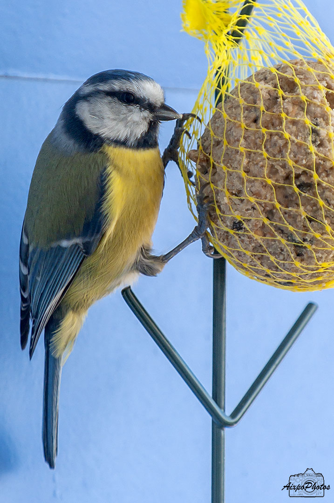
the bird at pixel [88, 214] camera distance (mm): 211
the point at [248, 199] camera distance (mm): 168
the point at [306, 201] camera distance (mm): 166
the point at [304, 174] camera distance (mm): 165
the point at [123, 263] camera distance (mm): 216
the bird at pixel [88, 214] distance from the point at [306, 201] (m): 0.068
